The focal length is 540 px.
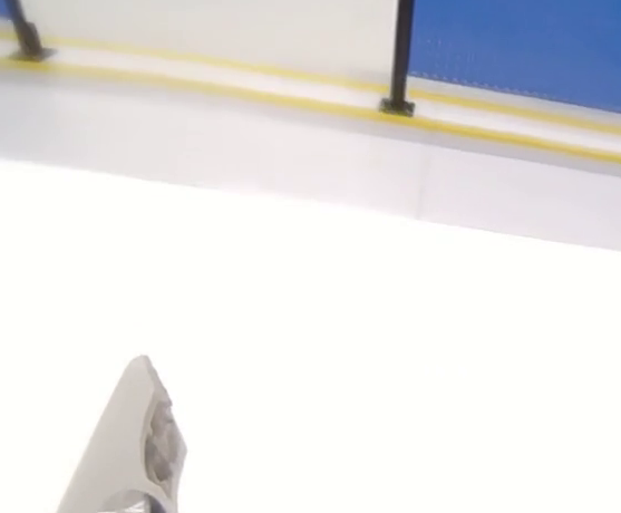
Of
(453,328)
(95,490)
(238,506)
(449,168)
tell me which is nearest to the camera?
(95,490)

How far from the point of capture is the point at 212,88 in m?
2.345

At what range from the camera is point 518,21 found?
1962mm

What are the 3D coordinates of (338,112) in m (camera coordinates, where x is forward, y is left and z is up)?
(2.217, -0.093, 0.556)

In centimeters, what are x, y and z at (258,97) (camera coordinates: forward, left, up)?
(228.2, 21.2, 60.8)

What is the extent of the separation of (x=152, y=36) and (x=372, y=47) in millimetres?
872

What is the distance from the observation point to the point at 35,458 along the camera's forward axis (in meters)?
0.259

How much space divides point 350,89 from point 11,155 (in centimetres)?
118.0

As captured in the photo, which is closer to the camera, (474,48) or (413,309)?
(413,309)

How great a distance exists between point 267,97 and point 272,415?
2.133 meters

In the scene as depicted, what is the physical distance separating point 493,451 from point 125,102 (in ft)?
7.281

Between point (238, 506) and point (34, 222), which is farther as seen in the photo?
point (34, 222)

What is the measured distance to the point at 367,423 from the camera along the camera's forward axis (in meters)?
0.265

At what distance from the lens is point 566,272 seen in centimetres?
36.5

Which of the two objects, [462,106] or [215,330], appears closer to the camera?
[215,330]

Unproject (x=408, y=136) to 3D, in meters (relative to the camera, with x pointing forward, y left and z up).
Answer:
(2.076, -0.347, 0.449)

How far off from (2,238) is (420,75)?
2.004 metres

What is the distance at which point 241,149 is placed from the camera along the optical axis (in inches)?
77.28

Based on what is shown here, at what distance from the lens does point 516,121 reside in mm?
2149

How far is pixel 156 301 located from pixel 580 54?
210.3 cm

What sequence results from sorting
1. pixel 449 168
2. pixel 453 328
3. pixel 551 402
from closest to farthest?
pixel 551 402 → pixel 453 328 → pixel 449 168

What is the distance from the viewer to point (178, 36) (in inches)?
92.73

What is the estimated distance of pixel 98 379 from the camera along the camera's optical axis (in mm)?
296
